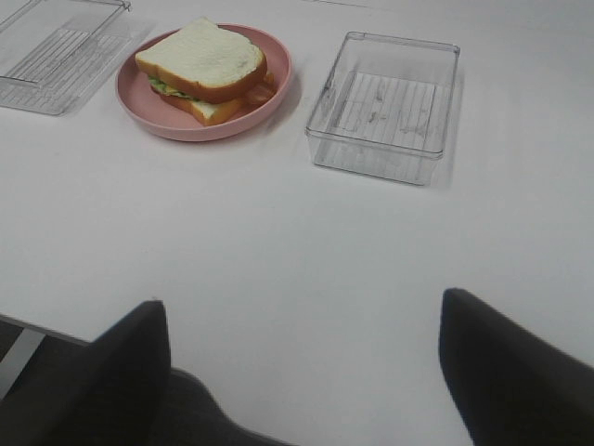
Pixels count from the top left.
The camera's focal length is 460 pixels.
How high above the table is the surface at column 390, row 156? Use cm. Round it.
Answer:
3
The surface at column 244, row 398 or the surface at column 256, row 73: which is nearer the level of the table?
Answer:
surface at column 244, row 398
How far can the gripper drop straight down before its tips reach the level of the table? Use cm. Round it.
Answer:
23
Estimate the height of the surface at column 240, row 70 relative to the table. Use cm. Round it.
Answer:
5
